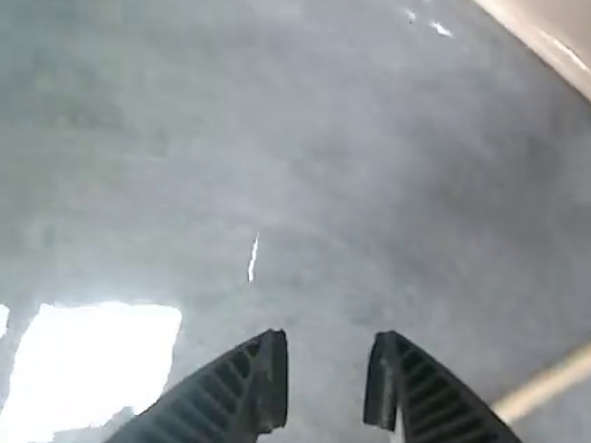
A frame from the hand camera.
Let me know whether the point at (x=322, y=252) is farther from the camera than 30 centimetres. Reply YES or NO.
NO
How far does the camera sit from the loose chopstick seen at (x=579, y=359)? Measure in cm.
Along the camera's viewing axis, the loose chopstick seen at (x=579, y=359) is 19.0 centimetres out.
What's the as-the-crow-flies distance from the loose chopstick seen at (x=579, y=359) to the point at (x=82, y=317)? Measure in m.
The 3D distance between the loose chopstick seen at (x=579, y=359) and the point at (x=82, y=317) comes to 0.154 metres.
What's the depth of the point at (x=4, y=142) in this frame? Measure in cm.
The point at (x=4, y=142) is at a depth of 19.8 centimetres.
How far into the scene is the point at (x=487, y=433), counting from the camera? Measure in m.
In camera coordinates, the point at (x=487, y=433) has a depth of 0.096 metres.
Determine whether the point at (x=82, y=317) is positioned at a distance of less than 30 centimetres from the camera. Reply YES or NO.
YES
